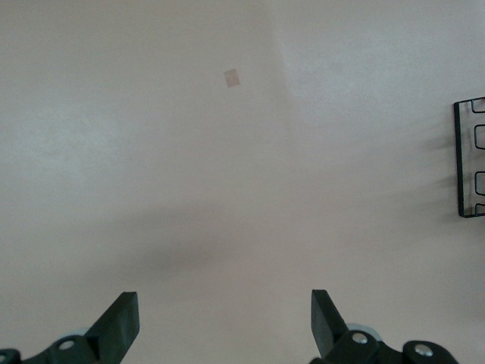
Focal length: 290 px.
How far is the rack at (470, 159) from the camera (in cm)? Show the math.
Real span ≈ 22.8 cm
Edges: (469, 99), (469, 218)
Apparent span = 218 - 99 = 119 px
Depth = focal length * real span / apparent span = 290 * 22.8 / 119 = 55.6 cm
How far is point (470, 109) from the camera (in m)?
0.546
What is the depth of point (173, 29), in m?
0.538
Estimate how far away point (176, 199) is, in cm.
58.8
